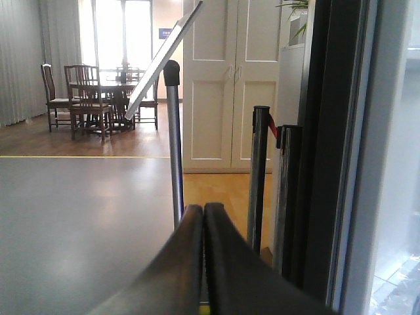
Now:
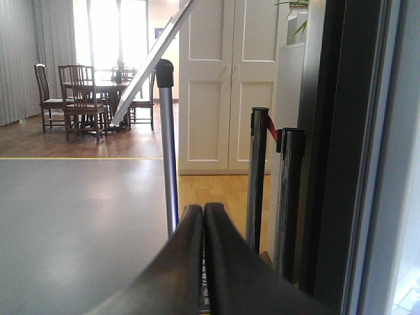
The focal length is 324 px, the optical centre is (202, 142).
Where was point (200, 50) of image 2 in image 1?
[204, 50]
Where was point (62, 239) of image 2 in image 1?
[69, 234]
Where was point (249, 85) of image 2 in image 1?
[251, 85]
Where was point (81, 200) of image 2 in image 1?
[87, 197]
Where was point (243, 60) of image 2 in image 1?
[246, 60]
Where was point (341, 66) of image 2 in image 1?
[326, 68]
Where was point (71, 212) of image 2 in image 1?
[77, 209]
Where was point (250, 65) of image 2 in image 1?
[253, 66]
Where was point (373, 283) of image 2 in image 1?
[355, 260]
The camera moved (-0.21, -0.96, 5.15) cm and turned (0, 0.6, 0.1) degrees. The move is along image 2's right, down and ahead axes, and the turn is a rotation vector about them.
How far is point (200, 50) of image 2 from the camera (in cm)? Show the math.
Same point in image 1: (204, 50)
Lens distortion: small
Without the rotation = (204, 50) rotated by (0, -0.6, -0.1) degrees = (200, 50)
Parallax in x = 200 − 200 = 0 px, too small to triangulate
Depth by eye ≈ 306.5 cm
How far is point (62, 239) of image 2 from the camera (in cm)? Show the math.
Same point in image 1: (69, 234)
Lens distortion: small
Without the rotation = (69, 234) rotated by (0, -0.6, -0.1) degrees = (65, 235)
Parallax in y = 235 − 239 = -4 px, too small to triangulate
Depth by eye ≈ 207.1 cm
